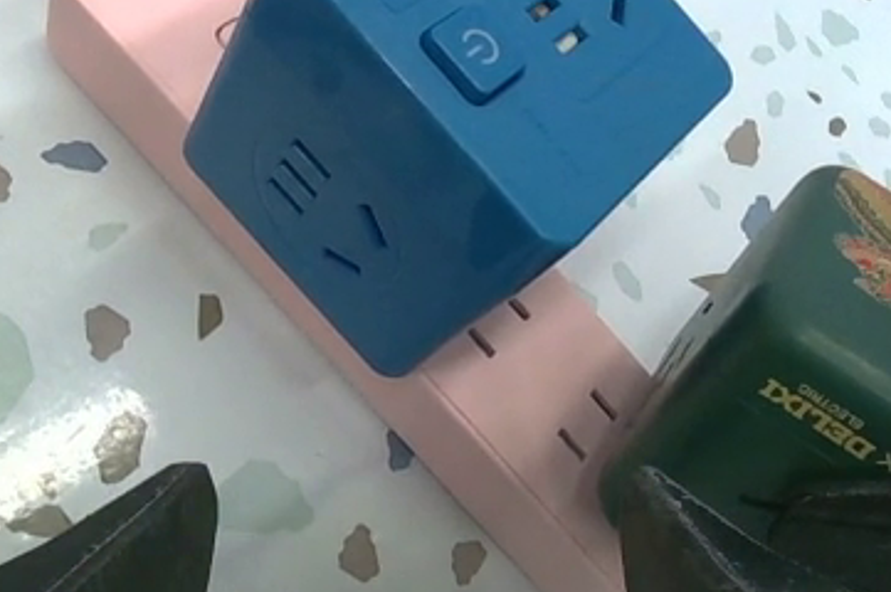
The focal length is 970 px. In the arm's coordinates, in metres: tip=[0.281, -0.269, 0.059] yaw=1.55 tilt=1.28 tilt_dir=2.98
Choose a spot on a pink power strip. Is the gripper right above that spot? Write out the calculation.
Pink power strip: pixel (509, 415)
Going straight down, the gripper lands at: (313, 542)
Gap right in the picture: about 0.029 m
Gap up in the picture: about 0.023 m
Picture right, in the arm's axes = (cos(yaw), sin(yaw)) = (cos(1.55), sin(1.55)) = (0.021, 1.000)
Picture up, in the arm's axes = (-sin(yaw), cos(yaw)) = (-1.000, 0.021)
Move = gap right * picture right + gap up * picture up = 0.029 * (0.021, 1.000) + 0.023 * (-1.000, 0.021) = (-0.022, 0.029) m
Target = tip + move = (0.281, -0.269) + (-0.022, 0.029) = (0.259, -0.240) m
Distance to move = sqrt((-0.022)^2 + 0.029^2) = 0.036 m
Lined up (within 0.02 m)? 0.036 >= 0.02, so no
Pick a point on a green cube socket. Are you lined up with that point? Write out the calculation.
Green cube socket: pixel (865, 344)
Going straight down, the gripper lands at: (313, 542)
Gap right in the picture: about 0.047 m
Gap up in the picture: about 0.014 m
Picture right, in the arm's axes = (cos(yaw), sin(yaw)) = (cos(1.55), sin(1.55)) = (0.021, 1.000)
Picture up, in the arm's axes = (-sin(yaw), cos(yaw)) = (-1.000, 0.021)
Move = gap right * picture right + gap up * picture up = 0.047 * (0.021, 1.000) + 0.014 * (-1.000, 0.021) = (-0.013, 0.047) m
Target = tip + move = (0.281, -0.269) + (-0.013, 0.047) = (0.268, -0.222) m
Distance to move = sqrt((-0.013)^2 + 0.047^2) = 0.049 m
Lined up (within 0.02 m)? 0.049 >= 0.02, so no
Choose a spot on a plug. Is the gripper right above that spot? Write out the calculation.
Plug: pixel (460, 70)
Going straight down, the gripper lands at: (313, 542)
Gap right in the picture: about -0.011 m, after correcting for the viewing angle (in raw pixels, the point is right of the landing spot)
Gap up in the picture: about 0.048 m
Picture right, in the arm's axes = (cos(yaw), sin(yaw)) = (cos(1.55), sin(1.55)) = (0.021, 1.000)
Picture up, in the arm's axes = (-sin(yaw), cos(yaw)) = (-1.000, 0.021)
Move = gap right * picture right + gap up * picture up = -0.011 * (0.021, 1.000) + 0.048 * (-1.000, 0.021) = (-0.048, -0.010) m
Target = tip + move = (0.281, -0.269) + (-0.048, -0.010) = (0.233, -0.279) m
Distance to move = sqrt((-0.048)^2 + (-0.010)^2) = 0.049 m
Lined up (within 0.02 m)? 0.049 >= 0.02, so no
